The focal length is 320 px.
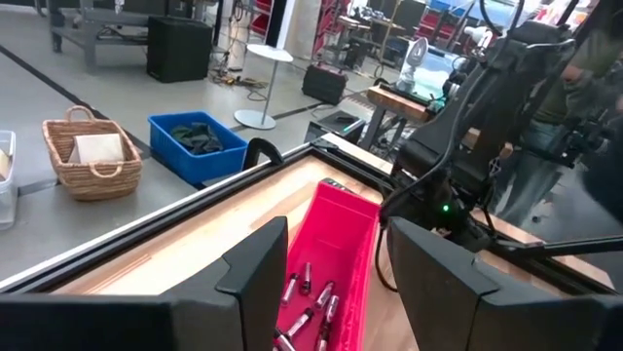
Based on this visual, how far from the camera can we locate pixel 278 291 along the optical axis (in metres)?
0.090

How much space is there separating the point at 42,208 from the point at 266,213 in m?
1.504

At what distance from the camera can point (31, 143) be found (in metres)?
1.816

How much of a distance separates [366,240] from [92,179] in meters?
1.502

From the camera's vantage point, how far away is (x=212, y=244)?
0.460m

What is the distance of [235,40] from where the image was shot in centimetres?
422.4

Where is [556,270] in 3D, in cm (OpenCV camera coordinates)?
(49.5, 18.8, 63.6)

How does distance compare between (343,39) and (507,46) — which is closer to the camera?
(507,46)

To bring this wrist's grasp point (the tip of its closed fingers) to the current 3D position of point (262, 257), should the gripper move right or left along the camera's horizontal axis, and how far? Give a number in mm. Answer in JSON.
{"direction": "left", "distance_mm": 22}

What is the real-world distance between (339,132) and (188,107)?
164.6 centimetres

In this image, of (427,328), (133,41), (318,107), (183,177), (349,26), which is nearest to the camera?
(427,328)

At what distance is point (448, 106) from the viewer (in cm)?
45.5

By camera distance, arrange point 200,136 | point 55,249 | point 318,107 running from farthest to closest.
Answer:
point 318,107 > point 200,136 > point 55,249

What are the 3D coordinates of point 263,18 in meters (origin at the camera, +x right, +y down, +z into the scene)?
(-0.704, -2.240, 4.396)

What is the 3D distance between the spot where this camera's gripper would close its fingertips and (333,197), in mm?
386

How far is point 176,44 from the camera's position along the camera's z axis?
3.059 meters

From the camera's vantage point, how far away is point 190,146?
2.045 meters

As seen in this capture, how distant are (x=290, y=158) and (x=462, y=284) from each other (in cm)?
66.8

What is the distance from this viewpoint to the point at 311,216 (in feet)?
1.668

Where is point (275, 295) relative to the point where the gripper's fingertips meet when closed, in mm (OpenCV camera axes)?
(-20, 13, -24)

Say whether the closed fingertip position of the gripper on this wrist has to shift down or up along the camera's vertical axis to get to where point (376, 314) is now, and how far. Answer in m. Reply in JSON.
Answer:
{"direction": "down", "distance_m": 0.171}

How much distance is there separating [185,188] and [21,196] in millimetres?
740

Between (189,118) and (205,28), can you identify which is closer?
(189,118)

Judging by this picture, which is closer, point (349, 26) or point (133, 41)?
point (133, 41)

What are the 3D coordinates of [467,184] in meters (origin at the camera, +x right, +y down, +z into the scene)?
(0.292, 0.013, 0.594)

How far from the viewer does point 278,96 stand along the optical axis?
386.1cm

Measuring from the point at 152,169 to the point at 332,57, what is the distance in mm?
3336
